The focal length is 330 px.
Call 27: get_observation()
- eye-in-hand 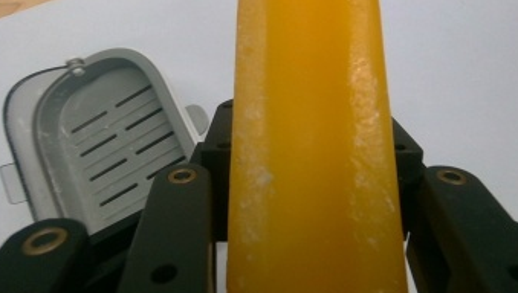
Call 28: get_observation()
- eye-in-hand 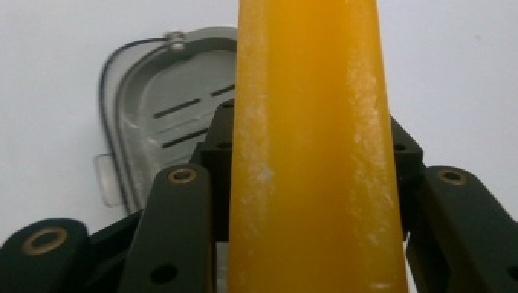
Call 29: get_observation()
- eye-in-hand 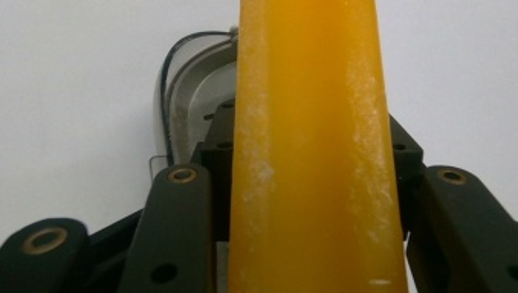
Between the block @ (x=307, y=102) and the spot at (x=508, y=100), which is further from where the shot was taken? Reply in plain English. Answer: The farther one is the spot at (x=508, y=100).
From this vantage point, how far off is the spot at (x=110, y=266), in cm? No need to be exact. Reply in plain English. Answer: I'd say 7 centimeters.
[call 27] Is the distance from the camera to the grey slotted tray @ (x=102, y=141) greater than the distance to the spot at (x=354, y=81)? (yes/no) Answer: Yes
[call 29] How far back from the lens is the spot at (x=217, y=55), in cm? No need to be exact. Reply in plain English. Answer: Somewhere near 15 centimeters.
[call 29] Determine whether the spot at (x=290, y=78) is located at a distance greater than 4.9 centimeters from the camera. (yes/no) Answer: Yes
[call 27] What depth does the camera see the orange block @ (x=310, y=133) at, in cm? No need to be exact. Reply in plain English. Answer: The camera is 7 centimeters from the orange block @ (x=310, y=133).
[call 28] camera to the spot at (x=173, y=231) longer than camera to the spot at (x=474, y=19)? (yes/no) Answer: No
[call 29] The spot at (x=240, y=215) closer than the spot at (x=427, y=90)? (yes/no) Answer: Yes
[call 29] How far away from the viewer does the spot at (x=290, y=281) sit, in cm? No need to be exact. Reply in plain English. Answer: Depth: 7 centimeters.
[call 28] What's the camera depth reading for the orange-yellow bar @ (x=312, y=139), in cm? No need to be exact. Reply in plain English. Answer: It's 7 centimeters away.
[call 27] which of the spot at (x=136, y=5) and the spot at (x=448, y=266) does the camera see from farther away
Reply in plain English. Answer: The spot at (x=136, y=5) is further.
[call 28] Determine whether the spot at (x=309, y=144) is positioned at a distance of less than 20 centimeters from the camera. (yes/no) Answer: Yes
